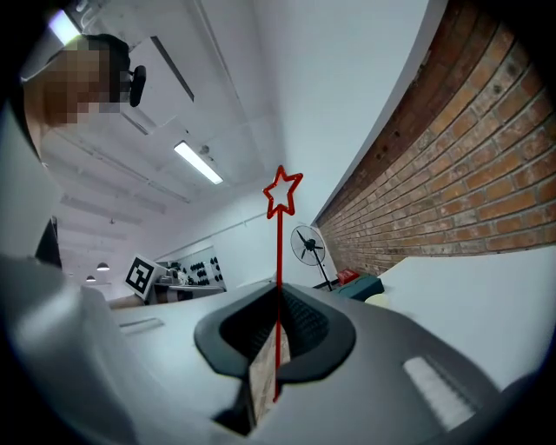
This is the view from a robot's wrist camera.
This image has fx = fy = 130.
the point at (304, 233) distance from lens	8.2 ft
the point at (221, 116) distance from lens	5.4 ft
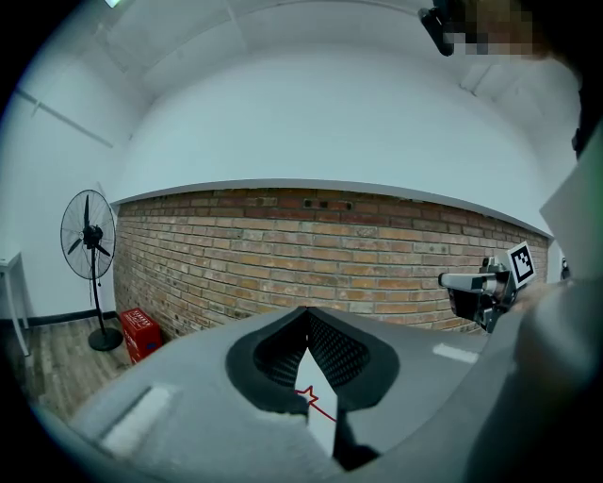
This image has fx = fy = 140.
the point at (247, 213) distance from lens	2.3 ft
the point at (208, 326) distance from lens	2.2 ft
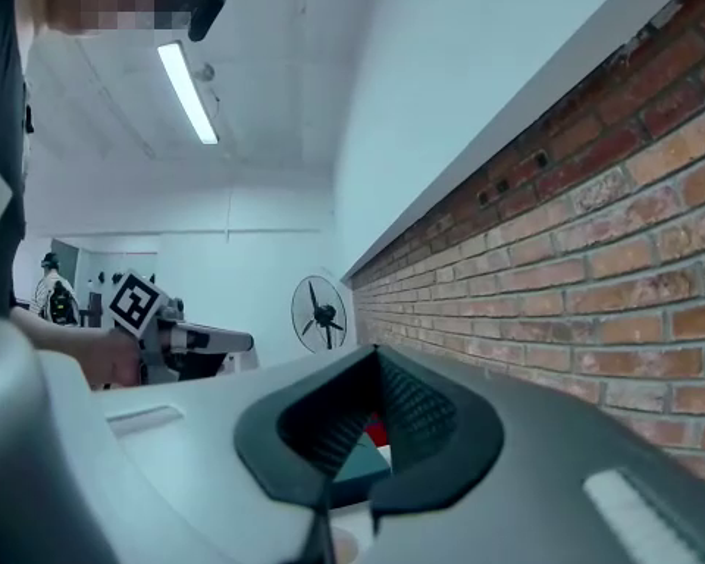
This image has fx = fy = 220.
the point at (303, 175) distance from lens	9.7 ft
the point at (436, 204) distance from lens	2.4 ft
